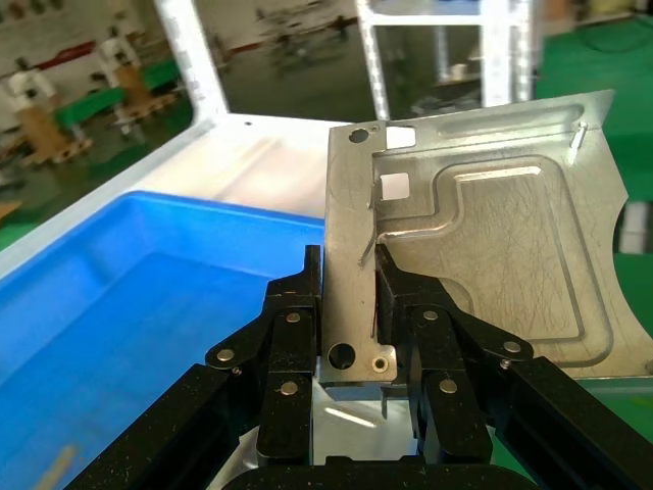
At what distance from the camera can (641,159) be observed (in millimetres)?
1295

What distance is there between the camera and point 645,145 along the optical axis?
50.18 inches

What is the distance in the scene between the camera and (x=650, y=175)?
4.300 ft

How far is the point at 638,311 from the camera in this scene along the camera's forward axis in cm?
66.8

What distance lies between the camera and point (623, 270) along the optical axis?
74.1 centimetres

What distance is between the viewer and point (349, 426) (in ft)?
2.369

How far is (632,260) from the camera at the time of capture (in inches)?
29.68
